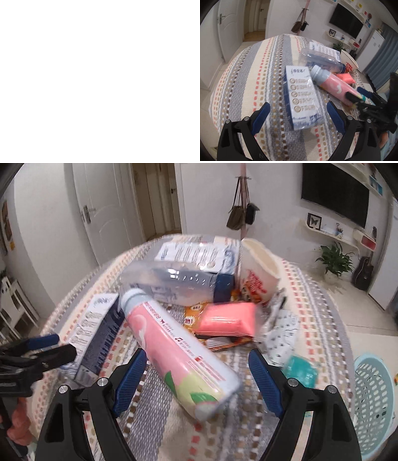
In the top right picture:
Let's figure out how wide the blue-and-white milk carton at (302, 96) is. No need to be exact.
To fit around the blue-and-white milk carton at (302, 96), the fingers should spread 6 cm.
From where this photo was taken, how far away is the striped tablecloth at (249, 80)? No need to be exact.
Looking through the camera, the striped tablecloth at (249, 80) is about 16 cm away.
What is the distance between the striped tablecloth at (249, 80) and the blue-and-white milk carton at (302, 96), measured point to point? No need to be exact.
The blue-and-white milk carton at (302, 96) lies at a distance from the striped tablecloth at (249, 80) of about 13 cm.
